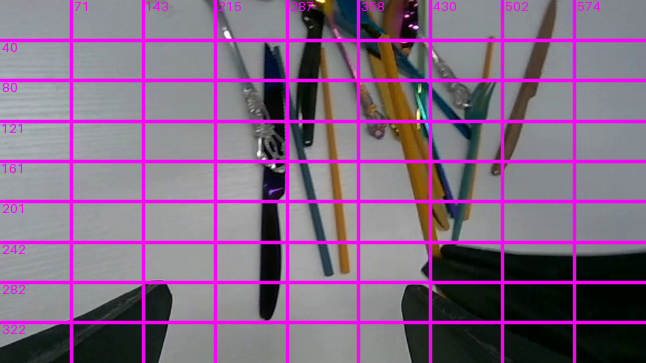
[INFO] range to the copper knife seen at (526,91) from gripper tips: 0.423 m
